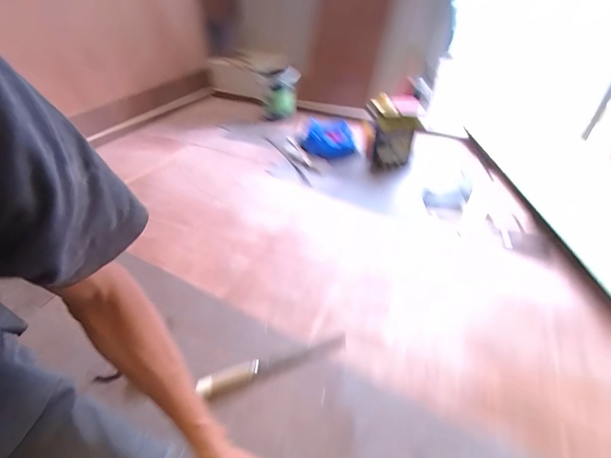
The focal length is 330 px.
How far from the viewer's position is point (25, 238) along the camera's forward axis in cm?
20.6

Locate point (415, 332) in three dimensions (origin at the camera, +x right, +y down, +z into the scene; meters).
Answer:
(0.246, 0.234, 0.737)

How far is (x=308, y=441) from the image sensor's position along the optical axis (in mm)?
589

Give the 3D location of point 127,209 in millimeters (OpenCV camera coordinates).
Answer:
(-159, -18, 293)

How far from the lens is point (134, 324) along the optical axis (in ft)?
1.212

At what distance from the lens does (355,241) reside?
0.988 m

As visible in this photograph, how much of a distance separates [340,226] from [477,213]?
435 millimetres

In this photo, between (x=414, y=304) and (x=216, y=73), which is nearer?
(x=414, y=304)

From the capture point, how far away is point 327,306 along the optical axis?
804 millimetres

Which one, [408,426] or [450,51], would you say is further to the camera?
[450,51]

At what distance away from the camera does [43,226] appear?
0.209 metres

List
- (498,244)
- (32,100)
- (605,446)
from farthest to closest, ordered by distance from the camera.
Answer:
(498,244), (605,446), (32,100)

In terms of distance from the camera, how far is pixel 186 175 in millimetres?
1285

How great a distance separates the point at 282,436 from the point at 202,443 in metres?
0.249

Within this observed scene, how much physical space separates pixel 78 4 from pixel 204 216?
3.258ft

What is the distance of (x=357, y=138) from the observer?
5.246ft

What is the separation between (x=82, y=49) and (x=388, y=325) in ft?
5.137

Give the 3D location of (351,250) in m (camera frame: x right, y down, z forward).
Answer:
(0.135, 0.062, 0.967)

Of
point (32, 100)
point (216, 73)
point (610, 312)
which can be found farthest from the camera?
point (216, 73)

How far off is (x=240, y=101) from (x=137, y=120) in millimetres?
630

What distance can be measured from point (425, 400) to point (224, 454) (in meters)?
0.418

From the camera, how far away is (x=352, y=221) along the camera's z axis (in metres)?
1.070

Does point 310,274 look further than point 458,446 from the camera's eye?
Yes
